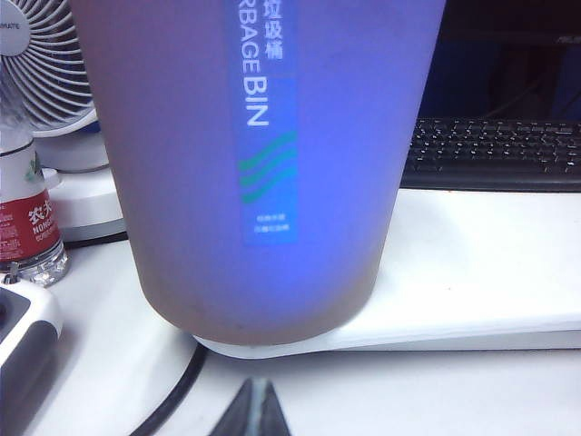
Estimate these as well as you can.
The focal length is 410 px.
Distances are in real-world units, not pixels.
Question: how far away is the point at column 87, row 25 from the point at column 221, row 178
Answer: 8.0 cm.

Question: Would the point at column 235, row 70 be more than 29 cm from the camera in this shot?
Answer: No.

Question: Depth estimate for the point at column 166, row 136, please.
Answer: 17.2 cm.

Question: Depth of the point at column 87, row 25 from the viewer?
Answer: 16.6 cm.

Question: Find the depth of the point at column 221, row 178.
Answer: 17.6 cm.

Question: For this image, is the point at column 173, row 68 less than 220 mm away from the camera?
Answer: Yes.

